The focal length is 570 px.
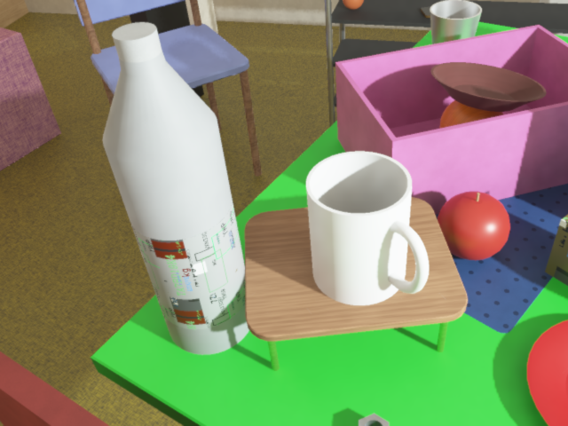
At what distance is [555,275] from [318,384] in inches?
10.98

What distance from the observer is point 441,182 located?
65.6 centimetres

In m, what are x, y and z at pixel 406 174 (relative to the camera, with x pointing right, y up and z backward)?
(0.101, 0.032, -0.468)

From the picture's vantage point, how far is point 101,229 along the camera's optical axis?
2003 mm

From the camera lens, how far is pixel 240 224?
2.311ft

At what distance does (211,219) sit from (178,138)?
81mm

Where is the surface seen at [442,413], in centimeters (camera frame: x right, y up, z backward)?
(13.8, -17.5, -49.3)

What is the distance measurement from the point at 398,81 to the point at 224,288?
426mm

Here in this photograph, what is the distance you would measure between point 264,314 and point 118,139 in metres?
0.20

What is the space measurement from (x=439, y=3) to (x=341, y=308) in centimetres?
66.1

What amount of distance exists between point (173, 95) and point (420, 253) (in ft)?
0.71

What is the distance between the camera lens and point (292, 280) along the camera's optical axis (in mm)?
532

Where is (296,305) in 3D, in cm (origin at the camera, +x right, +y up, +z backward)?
(1.2, -8.3, -50.8)

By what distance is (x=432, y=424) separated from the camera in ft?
1.59

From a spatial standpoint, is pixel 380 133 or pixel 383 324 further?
pixel 380 133

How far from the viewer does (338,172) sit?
507 mm

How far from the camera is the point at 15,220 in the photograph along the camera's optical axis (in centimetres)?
208.2

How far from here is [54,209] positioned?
2.11 metres

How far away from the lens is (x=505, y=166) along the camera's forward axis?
66.4 centimetres
